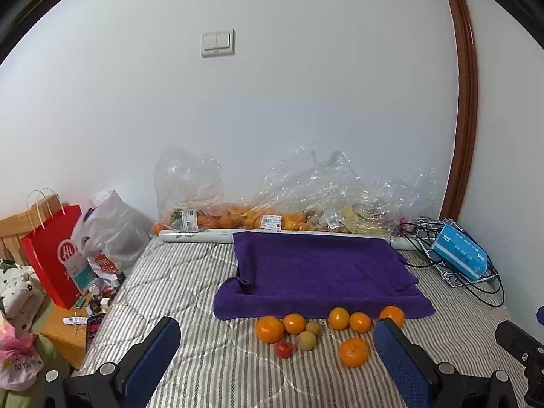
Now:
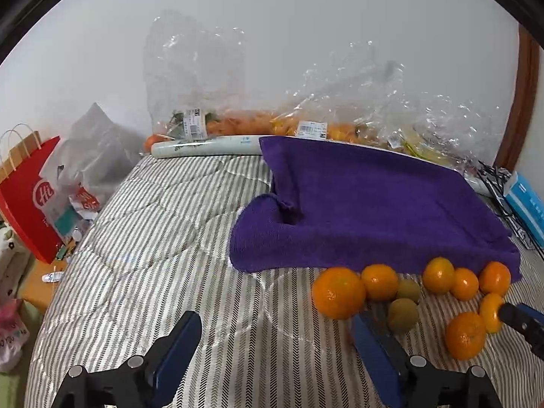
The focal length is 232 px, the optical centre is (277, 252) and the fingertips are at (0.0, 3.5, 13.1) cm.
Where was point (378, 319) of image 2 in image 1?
[294, 343]
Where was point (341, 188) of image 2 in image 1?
[285, 267]
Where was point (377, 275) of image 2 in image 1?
[292, 320]
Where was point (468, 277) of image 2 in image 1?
[361, 318]
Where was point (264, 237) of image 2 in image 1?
[231, 301]
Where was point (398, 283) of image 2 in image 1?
[305, 324]
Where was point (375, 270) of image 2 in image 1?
[292, 317]
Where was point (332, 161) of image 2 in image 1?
[282, 247]
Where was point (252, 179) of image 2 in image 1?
[228, 263]
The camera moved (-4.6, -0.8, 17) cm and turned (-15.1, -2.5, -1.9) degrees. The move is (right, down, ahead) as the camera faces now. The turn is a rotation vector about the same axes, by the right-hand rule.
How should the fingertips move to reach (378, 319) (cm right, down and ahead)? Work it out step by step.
In image 1: (294, 343)
Lens distortion: too large to triangulate
Depth ≈ 17.3 cm
Right of the camera ≈ 8.3 cm
Down from the camera ≈ 5.5 cm
Offset = (right, down, depth) − fingertips = (8.3, 5.5, 17.3) − (0.0, 3.5, 13.1) = (8.3, 2.0, 4.2) cm
Would the fingertips close on that exact spot? no
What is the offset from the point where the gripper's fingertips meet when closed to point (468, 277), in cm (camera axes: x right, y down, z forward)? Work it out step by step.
In image 1: (361, 318)
Lens distortion: too large to triangulate
Depth ≈ 17.0 cm
Right of the camera ≈ 18.8 cm
Down from the camera ≈ 2.4 cm
Offset = (right, down, depth) − fingertips = (18.8, 2.4, 17.0) − (0.0, 3.5, 13.1) = (18.8, -1.1, 3.9) cm
Would the fingertips close on that exact spot? no
